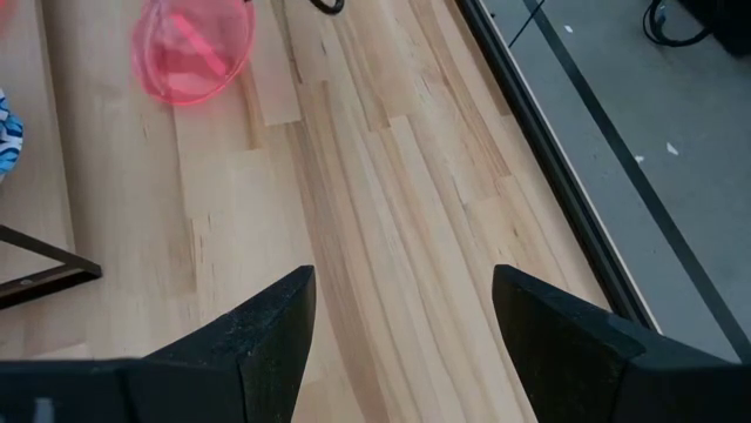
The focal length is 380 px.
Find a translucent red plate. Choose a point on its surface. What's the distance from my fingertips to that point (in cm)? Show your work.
Where the fingertips would meet: pixel (409, 279), depth ≈ 10.9 cm
Translucent red plate: pixel (191, 41), depth ≈ 45.4 cm
Ahead = object depth − fingertip depth = 45.4 − 10.9 = 34.5 cm
Right of the fingertips ≈ -22.8 cm
Down from the fingertips ≈ -22.6 cm
Total distance = √(ahead² + right² + down²) = √(34.5² + (-22.8)² + (-22.6)²) = 47.1 cm
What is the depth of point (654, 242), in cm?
138.3
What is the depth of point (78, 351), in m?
0.315
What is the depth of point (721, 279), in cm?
135.7
